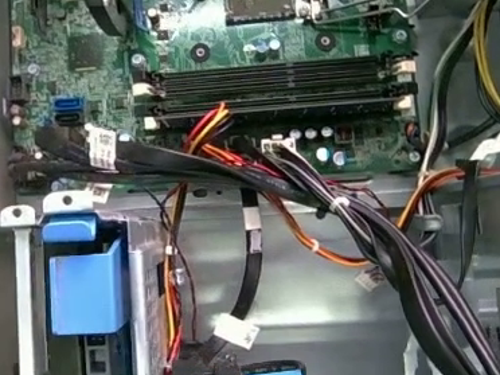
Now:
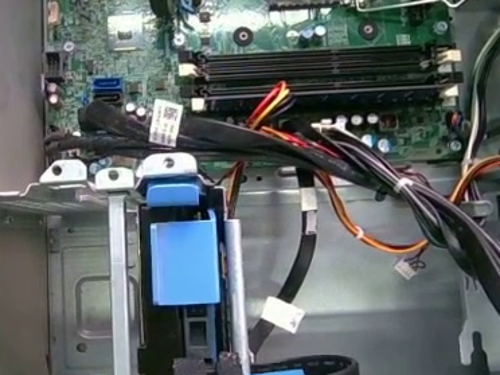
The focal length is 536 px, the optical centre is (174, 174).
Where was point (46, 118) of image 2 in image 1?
[13, 138]
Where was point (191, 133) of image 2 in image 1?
[128, 158]
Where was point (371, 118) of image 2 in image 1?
[325, 132]
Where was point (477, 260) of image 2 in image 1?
[402, 279]
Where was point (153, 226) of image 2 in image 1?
[52, 260]
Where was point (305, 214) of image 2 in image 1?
[249, 233]
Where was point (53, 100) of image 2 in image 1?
[15, 121]
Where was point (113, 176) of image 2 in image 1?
[17, 214]
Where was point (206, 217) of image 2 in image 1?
[108, 249]
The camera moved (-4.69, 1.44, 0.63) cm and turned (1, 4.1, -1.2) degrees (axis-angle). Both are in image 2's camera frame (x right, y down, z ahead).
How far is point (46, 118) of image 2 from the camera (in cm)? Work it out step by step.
Match in image 1: (13, 138)
Lens distortion: small
Without the rotation = (13, 138) rotated by (-1, -4.1, 1.2) degrees = (-29, 143)
Parallax in x = -29 − 46 = -75 px
Pixels from centre = -29 − 174 = -203 px
Depth = (focal length × move right − pixels from centre × move ahead) / parallax = (536 × (-4.69) − (-203) × 0.63) / (-75) = (-2513.84 − (-127.89)) / (-75) = -2385.95 / (-75) = 31.8 cm
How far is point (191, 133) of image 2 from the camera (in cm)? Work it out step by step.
Match in image 1: (128, 158)
Lens distortion: small
Without the rotation = (128, 158) rotated by (-1, -4.1, 1.2) degrees = (89, 166)
Parallax in x = 89 − 191 = -102 px
Pixels from centre = 89 − 174 = -85 px
Depth = (focal length × move right − pixels from centre × move ahead) / parallax = (536 × (-4.69) − (-85) × 0.63) / (-102) = (-2513.84 − (-53.55)) / (-102) = -2460.29 / (-102) = 24.1 cm
